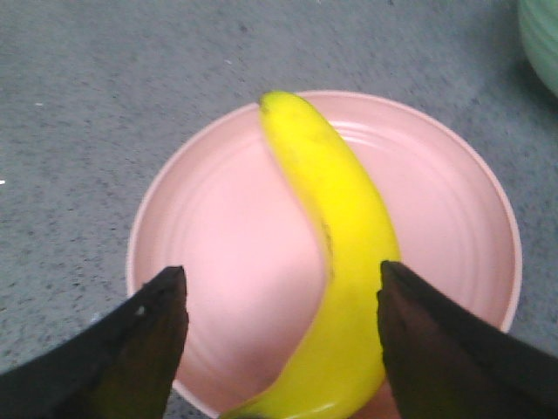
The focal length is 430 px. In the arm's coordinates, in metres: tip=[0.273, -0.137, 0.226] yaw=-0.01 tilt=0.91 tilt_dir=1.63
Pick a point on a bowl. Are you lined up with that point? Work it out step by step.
Bowl: pixel (537, 30)
Going straight down, the gripper lands at: (286, 362)
Gap right in the picture ≈ 0.136 m
Gap up in the picture ≈ 0.169 m
Picture right, in the arm's axes = (cos(yaw), sin(yaw)) = (cos(-0.01), sin(-0.01)) = (1.000, -0.010)
Picture up, in the arm's axes = (-sin(yaw), cos(yaw)) = (0.010, 1.000)
Move = gap right × picture right + gap up × picture up = 0.136 × (1.000, -0.010) + 0.169 × (0.010, 1.000) = (0.138, 0.168) m
Goal = tip + move = (0.273, -0.137) + (0.138, 0.168) = (0.411, 0.031) m
Distance to move = √(0.138² + 0.168²) = 0.217 m
Lined up (within 0.02 m)? 0.217 ≥ 0.02, so no
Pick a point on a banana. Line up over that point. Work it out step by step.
Banana: pixel (334, 371)
Going straight down, the gripper lands at: (286, 362)
Gap right in the picture ≈ 0.019 m
Gap up in the picture ≈ -0.004 m
Picture right, in the arm's axes = (cos(yaw), sin(yaw)) = (cos(-0.01), sin(-0.01)) = (1.000, -0.010)
Picture up, in the arm's axes = (-sin(yaw), cos(yaw)) = (0.010, 1.000)
Move = gap right × picture right + gap up × picture up = 0.019 × (1.000, -0.010) + (-0.004) × (0.010, 1.000) = (0.019, -0.004) m
Goal = tip + move = (0.273, -0.137) + (0.019, -0.004) = (0.292, -0.141) m
Distance to move = √(0.019² + (-0.004)²) = 0.019 m
Lined up before moving (within 0.02 m)? 0.019 < 0.02, so yes
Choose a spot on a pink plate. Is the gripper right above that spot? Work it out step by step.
Pink plate: pixel (220, 214)
Going straight down, the gripper lands at: (286, 362)
Gap right in the picture ≈ -0.042 m
Gap up in the picture ≈ 0.090 m
Picture right, in the arm's axes = (cos(yaw), sin(yaw)) = (cos(-0.01), sin(-0.01)) = (1.000, -0.010)
Picture up, in the arm's axes = (-sin(yaw), cos(yaw)) = (0.010, 1.000)
Move = gap right × picture right + gap up × picture up = -0.042 × (1.000, -0.010) + 0.090 × (0.010, 1.000) = (-0.041, 0.090) m
Goal = tip + move = (0.273, -0.137) + (-0.041, 0.090) = (0.232, -0.047) m
Distance to move = √((-0.041)² + 0.090²) = 0.099 m
Lined up (within 0.02 m)? 0.099 ≥ 0.02, so no
